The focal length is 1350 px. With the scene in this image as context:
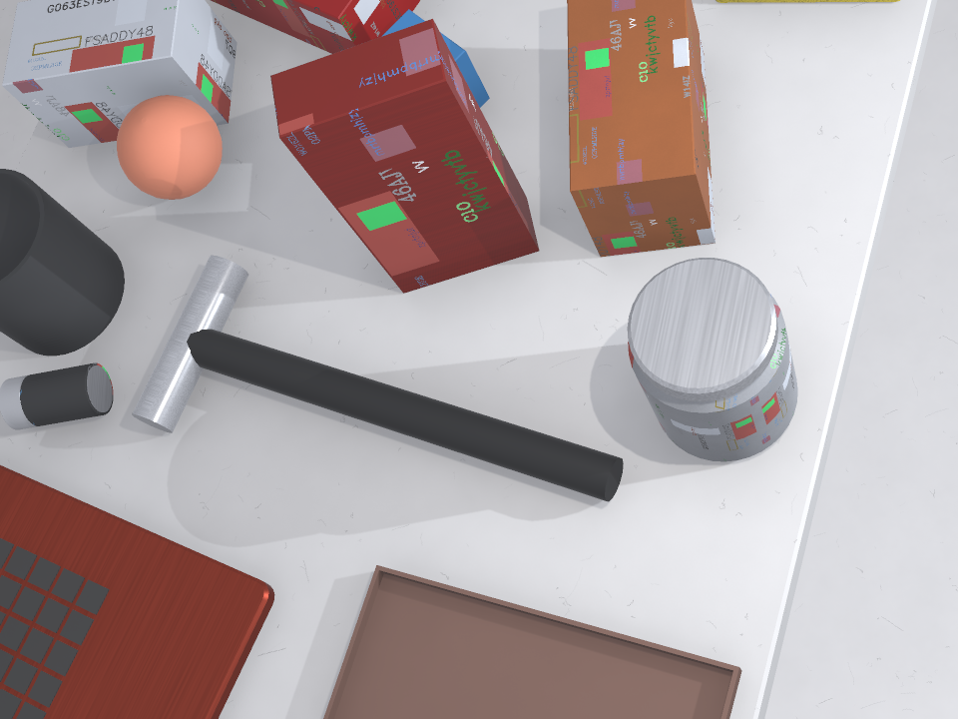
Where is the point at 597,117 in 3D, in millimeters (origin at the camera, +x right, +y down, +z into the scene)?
(64, -131, 729)

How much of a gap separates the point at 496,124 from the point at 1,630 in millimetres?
428

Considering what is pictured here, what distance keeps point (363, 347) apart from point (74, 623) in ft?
0.764

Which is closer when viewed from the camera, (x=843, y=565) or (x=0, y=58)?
(x=843, y=565)

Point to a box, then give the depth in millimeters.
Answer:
[639, 125], 719 millimeters

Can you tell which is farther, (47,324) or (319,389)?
(47,324)

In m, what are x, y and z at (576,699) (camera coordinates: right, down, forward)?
(0.050, 0.175, 0.692)

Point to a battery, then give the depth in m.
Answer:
(56, 396), 0.824 m

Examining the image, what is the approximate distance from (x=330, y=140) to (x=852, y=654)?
1.043 meters

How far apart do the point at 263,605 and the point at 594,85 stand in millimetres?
342

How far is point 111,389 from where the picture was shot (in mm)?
848

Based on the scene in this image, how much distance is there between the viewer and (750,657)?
26.70 inches

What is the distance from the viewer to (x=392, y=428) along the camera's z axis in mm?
767

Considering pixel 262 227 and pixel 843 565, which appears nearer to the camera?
pixel 262 227

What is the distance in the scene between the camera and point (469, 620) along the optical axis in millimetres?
725

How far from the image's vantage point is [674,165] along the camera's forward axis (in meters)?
0.704

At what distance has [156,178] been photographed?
0.846m

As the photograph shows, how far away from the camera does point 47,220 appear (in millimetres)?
803

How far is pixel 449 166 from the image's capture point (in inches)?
27.73
